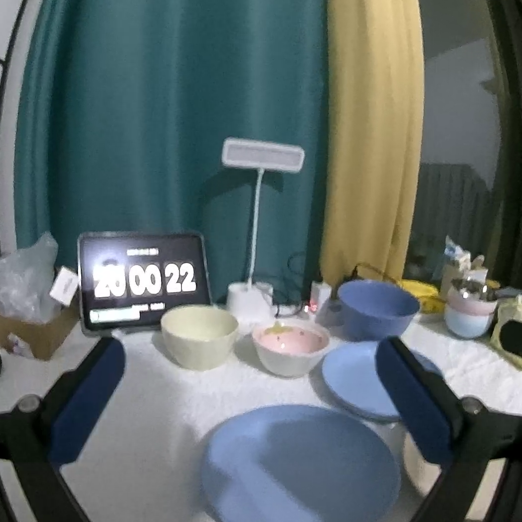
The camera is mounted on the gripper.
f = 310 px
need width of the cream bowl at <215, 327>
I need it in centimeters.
10.3
